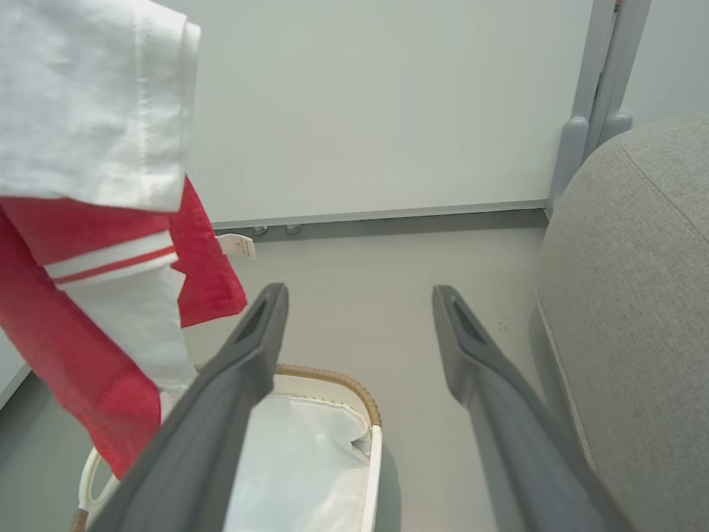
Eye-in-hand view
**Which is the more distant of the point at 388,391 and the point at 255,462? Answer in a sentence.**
Ranking the point at 388,391 and the point at 255,462 by depth, the farther comes out as the point at 388,391.

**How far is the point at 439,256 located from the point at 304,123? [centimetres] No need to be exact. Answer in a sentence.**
The estimated distance from the point at 304,123 to the point at 439,256 is 37 cm.

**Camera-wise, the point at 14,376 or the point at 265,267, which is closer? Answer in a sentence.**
Between the point at 14,376 and the point at 265,267, the one that comes first in depth is the point at 14,376.

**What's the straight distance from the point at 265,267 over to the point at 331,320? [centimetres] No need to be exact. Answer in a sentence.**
Taking depth into account, the point at 265,267 and the point at 331,320 are 23 cm apart.

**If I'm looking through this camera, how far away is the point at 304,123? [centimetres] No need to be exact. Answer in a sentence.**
The point at 304,123 lies at roughly 65 cm from the camera.

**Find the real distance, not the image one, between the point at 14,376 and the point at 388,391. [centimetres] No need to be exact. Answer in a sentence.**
The Euclidean distance from the point at 14,376 to the point at 388,391 measures 62 cm.

